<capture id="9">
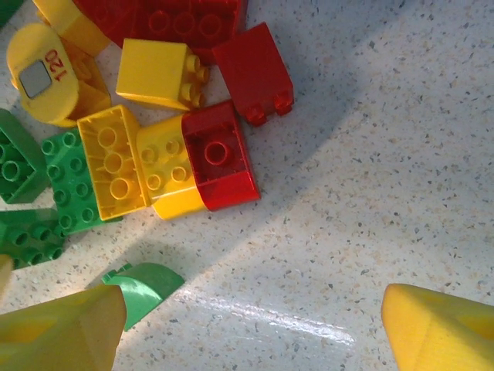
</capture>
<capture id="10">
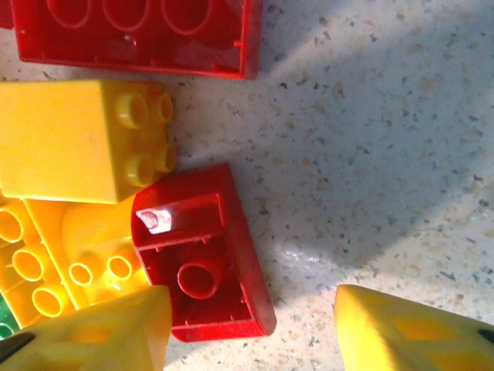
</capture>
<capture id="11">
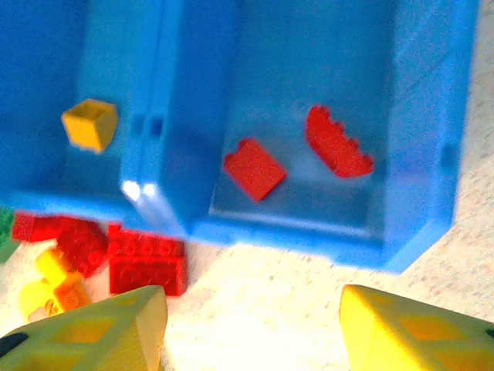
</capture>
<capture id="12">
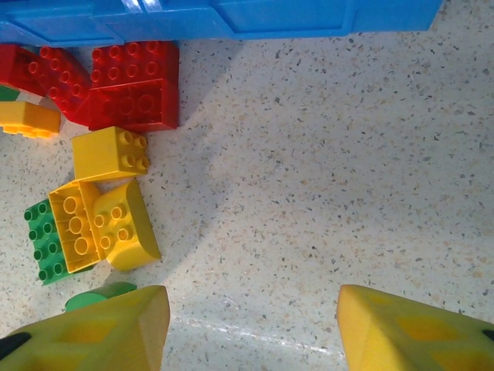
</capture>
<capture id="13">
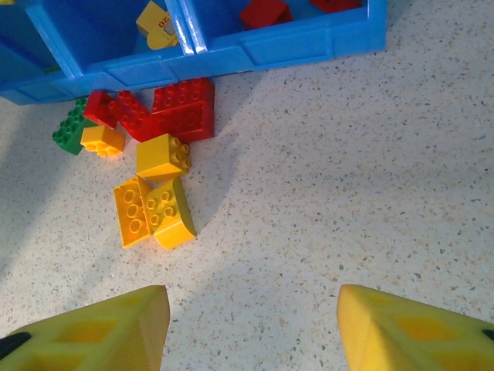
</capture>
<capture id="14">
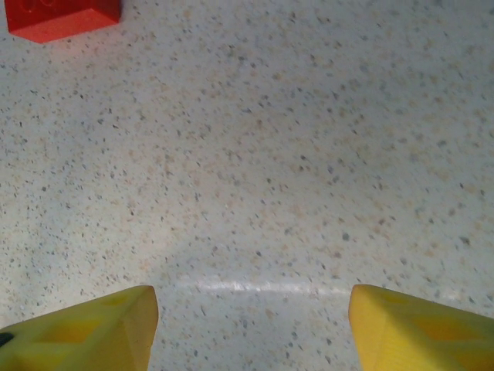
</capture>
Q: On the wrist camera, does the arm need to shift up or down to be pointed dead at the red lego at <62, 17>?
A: Up.
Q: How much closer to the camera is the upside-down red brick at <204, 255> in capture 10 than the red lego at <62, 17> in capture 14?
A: 6.9 centimeters.
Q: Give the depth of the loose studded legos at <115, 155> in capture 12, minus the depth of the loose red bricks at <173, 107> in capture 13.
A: -9.8 centimeters.
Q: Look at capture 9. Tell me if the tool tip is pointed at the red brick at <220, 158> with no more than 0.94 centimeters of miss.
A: No.
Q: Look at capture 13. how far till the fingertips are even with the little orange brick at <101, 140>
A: Around 23.8 centimeters.
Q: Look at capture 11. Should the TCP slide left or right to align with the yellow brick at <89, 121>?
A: Left.
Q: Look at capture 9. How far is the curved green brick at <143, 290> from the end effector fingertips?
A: Around 9.6 centimeters.
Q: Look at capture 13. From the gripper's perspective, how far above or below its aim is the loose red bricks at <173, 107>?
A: 1.1 centimeters up.
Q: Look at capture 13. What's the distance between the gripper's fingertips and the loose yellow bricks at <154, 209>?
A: Around 20.4 centimeters.
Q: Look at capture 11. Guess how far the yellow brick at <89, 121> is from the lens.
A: Around 25.3 centimeters.
